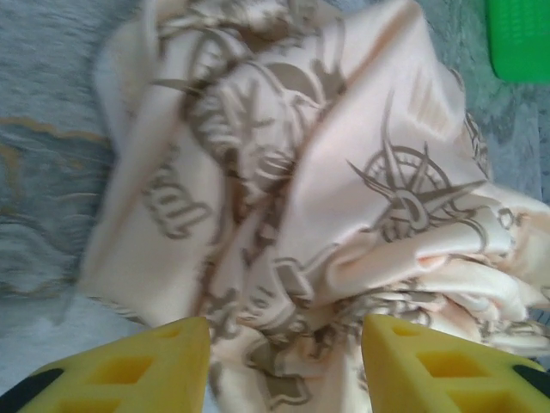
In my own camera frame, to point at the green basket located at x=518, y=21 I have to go up.
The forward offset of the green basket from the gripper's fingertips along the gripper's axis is 0.353 meters.
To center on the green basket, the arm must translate right.
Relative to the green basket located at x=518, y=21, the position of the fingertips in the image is lower.
